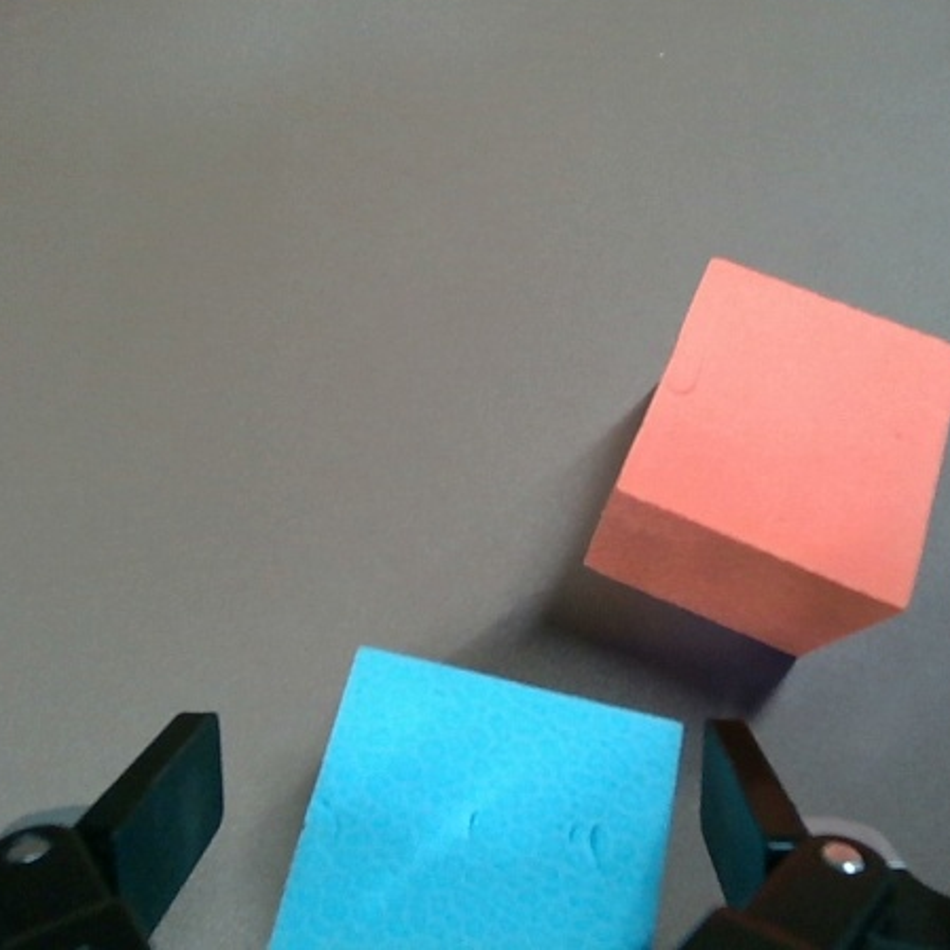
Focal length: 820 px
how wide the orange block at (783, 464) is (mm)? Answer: 59 millimeters wide.
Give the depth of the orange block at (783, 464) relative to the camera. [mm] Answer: Estimated at 164 millimeters.
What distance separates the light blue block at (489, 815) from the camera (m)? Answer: Close to 0.136 meters.
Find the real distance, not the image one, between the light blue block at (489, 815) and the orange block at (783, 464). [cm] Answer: Close to 8.7 centimeters.
